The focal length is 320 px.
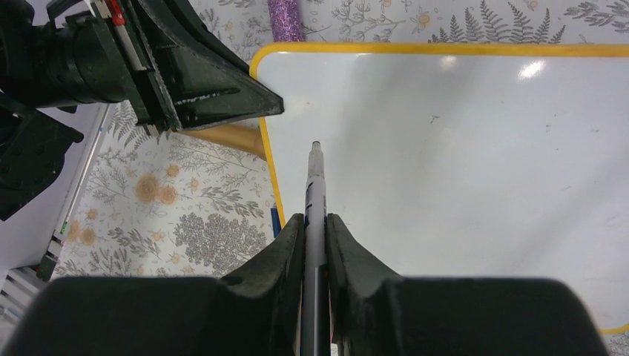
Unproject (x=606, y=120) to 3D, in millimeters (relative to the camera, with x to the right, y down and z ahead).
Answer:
(191, -40, 209)

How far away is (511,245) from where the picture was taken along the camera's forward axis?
279 mm

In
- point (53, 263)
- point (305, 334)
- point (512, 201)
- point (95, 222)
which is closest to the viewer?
point (305, 334)

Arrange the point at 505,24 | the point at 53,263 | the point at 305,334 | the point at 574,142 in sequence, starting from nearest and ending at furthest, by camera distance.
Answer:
the point at 305,334 < the point at 574,142 < the point at 505,24 < the point at 53,263

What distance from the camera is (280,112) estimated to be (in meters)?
0.250

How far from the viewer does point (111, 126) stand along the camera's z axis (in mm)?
533

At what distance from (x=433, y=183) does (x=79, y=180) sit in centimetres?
58.7

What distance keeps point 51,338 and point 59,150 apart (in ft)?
0.899

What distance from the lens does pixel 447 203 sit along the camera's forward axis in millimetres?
273

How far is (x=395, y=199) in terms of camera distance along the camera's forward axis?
281 mm

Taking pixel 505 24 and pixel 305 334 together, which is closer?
pixel 305 334

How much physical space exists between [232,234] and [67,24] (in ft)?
1.008

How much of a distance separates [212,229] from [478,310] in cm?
47.7

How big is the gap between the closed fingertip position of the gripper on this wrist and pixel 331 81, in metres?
0.121

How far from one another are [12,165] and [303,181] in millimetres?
210

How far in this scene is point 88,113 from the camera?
541mm

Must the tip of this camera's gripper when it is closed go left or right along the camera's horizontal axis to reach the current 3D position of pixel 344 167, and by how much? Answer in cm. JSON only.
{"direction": "right", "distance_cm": 2.4}

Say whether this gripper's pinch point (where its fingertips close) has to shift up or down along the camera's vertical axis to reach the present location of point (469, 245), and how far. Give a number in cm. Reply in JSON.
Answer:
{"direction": "down", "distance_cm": 3.9}

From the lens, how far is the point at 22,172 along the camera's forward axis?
224mm

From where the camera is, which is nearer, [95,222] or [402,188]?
[402,188]

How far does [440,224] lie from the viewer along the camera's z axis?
0.933ft

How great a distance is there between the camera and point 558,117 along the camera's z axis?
8.43 inches

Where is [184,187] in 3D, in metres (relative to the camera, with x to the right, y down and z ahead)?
(-0.204, 0.008, 0.489)

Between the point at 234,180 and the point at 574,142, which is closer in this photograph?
the point at 574,142

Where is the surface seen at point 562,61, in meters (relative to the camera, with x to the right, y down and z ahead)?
(0.151, -0.074, 0.195)

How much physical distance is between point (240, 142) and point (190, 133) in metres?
0.091

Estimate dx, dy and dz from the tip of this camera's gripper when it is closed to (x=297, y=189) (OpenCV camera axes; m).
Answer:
(-0.018, -0.011, 0.149)
